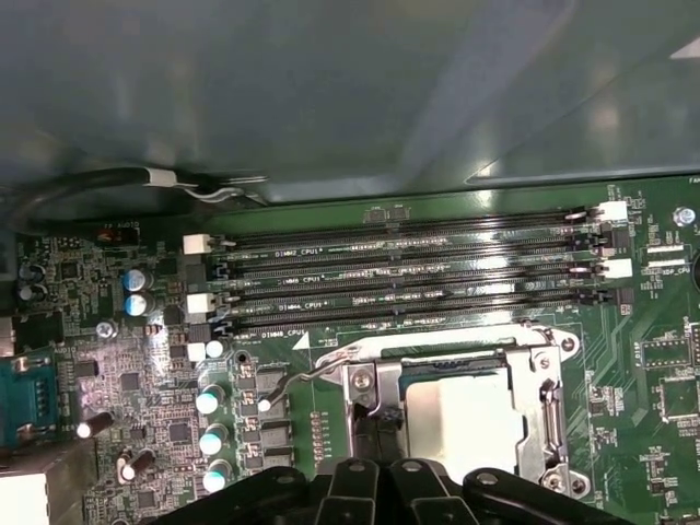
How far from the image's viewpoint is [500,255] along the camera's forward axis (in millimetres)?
169

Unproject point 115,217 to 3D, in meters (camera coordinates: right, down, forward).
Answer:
(-0.088, -0.019, 0.163)

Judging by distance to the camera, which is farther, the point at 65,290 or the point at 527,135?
the point at 65,290

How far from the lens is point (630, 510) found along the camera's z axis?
0.17 meters

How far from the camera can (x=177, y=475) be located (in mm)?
166

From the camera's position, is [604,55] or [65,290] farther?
[65,290]

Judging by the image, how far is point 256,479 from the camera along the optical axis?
103 millimetres

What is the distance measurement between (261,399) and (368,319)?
0.05 m

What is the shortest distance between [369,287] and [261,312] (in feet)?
0.14

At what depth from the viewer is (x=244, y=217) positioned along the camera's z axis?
167 millimetres

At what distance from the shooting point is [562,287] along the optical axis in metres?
0.17

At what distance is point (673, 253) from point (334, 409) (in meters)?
0.15

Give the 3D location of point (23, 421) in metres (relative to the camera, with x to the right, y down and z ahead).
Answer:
(-0.117, 0.055, 0.153)

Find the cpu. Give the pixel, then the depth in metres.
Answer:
[464, 422], 0.162 metres

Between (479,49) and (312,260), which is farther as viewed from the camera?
(312,260)

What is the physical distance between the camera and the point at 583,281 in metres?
0.17

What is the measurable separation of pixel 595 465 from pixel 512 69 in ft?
0.55

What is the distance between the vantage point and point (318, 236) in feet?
0.55
